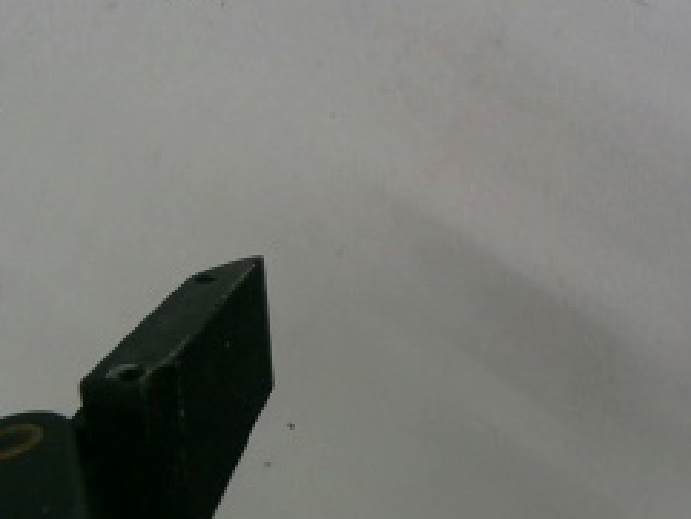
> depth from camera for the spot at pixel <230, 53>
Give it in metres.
~0.188 m
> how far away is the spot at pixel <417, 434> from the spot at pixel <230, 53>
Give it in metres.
~0.121 m
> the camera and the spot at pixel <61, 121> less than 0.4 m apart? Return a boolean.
True
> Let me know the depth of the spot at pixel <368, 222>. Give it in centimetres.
~16.9 cm
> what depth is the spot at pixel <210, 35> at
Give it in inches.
~7.5 in
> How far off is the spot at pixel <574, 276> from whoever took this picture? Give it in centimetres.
~14.9 cm
